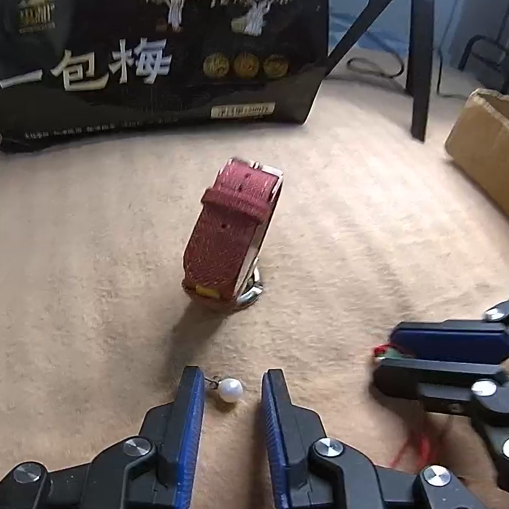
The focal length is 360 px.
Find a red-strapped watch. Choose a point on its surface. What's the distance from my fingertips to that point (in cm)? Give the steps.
Where the fingertips would meet: at (230, 381), depth ≈ 13.1 cm
Red-strapped watch: at (221, 255), depth ≈ 11.1 cm
Forward = object depth - fingertip depth = 11.1 - 13.1 = -2.0 cm
Right of the fingertips ≈ -0.3 cm
Down from the fingertips ≈ -4.5 cm
Total distance = √(forward² + right² + down²) = √((-2.0)² + (-0.3)² + (-4.5)²) = 4.9 cm
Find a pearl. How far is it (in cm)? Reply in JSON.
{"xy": [230, 389], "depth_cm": 12.2}
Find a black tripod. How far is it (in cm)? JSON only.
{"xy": [421, 37], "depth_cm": 22.7}
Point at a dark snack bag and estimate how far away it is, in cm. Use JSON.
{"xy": [101, 27], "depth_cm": 16.5}
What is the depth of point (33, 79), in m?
0.170
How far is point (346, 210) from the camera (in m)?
0.191
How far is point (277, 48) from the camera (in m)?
0.198
